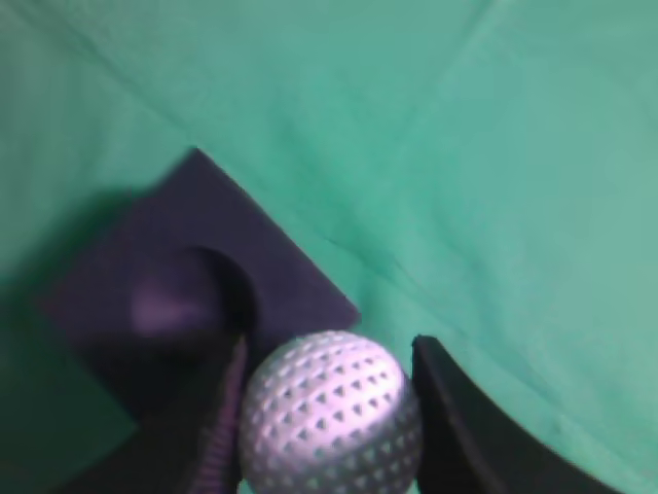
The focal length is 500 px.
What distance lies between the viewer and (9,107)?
27.7 cm

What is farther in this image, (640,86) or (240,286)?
(640,86)

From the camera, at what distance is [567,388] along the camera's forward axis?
0.816ft

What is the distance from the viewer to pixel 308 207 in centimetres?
26.4

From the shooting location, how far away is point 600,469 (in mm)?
243

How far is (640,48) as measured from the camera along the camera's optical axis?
0.27 m

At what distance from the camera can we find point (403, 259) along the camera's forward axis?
259 millimetres

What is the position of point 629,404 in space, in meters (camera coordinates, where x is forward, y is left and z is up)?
(0.247, -0.145, -0.086)

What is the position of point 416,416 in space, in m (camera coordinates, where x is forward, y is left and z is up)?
(0.098, -0.017, -0.036)

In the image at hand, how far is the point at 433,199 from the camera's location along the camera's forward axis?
262 millimetres

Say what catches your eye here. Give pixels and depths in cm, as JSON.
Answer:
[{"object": "ball", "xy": [331, 413], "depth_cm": 9.3}]

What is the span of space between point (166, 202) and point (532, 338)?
185 mm

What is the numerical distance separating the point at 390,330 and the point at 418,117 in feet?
0.37

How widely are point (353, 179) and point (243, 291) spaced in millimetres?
107

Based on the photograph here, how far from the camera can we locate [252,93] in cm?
27.3

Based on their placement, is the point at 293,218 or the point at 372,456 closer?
the point at 372,456

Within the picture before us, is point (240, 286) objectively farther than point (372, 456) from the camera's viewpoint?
Yes

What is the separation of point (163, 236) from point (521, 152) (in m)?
0.18
